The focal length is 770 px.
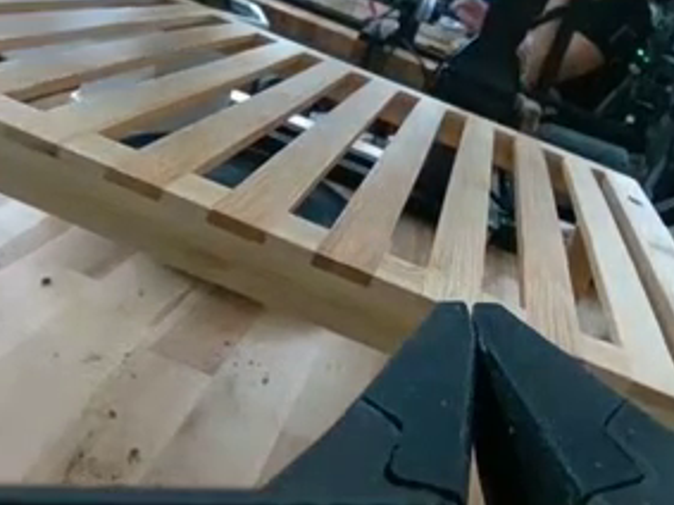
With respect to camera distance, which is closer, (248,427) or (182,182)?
(182,182)

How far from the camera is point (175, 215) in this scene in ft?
0.622

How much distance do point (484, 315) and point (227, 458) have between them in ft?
0.967

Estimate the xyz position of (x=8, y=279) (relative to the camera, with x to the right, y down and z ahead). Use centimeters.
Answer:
(-17.9, 1.4, 44.2)

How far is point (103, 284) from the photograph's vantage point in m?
0.472

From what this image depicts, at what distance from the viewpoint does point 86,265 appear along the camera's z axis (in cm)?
48.5

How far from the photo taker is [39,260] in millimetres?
470

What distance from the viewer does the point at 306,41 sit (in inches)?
70.25

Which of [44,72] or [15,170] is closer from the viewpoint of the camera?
[15,170]

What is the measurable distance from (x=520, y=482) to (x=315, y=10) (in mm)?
1960

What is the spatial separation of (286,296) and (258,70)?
0.161 metres

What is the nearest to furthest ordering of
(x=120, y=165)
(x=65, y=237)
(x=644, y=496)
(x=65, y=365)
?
(x=644, y=496), (x=120, y=165), (x=65, y=365), (x=65, y=237)

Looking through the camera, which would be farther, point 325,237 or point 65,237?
point 65,237

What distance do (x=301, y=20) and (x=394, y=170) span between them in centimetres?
159.2

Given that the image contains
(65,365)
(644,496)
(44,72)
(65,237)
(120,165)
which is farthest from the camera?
(65,237)

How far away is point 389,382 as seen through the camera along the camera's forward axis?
7.9cm

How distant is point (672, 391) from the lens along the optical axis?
0.184 m

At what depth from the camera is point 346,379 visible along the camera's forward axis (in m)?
0.465

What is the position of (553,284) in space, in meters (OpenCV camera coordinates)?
(0.064, 0.009, 0.222)

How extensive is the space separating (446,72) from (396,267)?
537 mm

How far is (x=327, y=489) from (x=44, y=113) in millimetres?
172

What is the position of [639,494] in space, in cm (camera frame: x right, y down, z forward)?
(2.3, 1.8, 5.7)

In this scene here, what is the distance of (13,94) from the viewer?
0.210m
